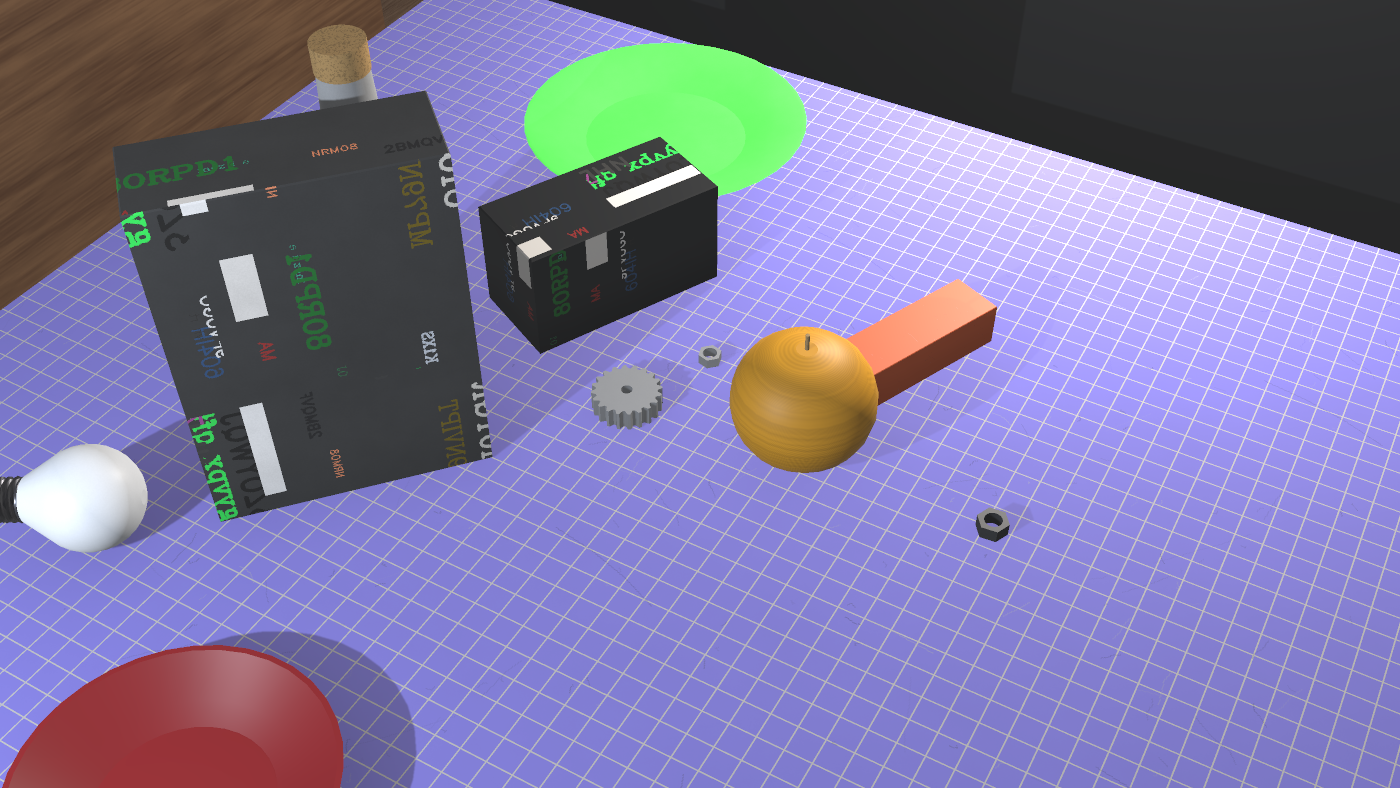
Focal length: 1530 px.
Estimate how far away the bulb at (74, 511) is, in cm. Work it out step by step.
Physical size: about 5.5 cm
Edge pixels: (74, 446), (74, 550)
Apparent size = 550 - 446 = 104 px
Distance from the camera = focal length * physical size / apparent size = 1530 * 5.5 / 104 = 80.9 cm
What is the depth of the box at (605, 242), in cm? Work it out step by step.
Physical size: about 15.6 cm
Edge pixels: (488, 288), (717, 199)
Apparent size = sqrt((717 - 488)^2 + (288 - 199)^2) = 246 px
Distance from the camera = focal length * physical size / apparent size = 1530 * 15.6 / 246 = 97.0 cm
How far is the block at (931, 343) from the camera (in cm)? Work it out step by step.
Physical size: about 4.4 cm
Edge pixels: (910, 304), (944, 367)
Apparent size = sqrt((944 - 910)^2 + (367 - 304)^2) = 72 px
Distance from the camera = focal length * physical size / apparent size = 1530 * 4.4 / 72 = 93.5 cm
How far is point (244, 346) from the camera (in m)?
0.778
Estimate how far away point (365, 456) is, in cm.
85.6
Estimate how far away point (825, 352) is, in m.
0.841
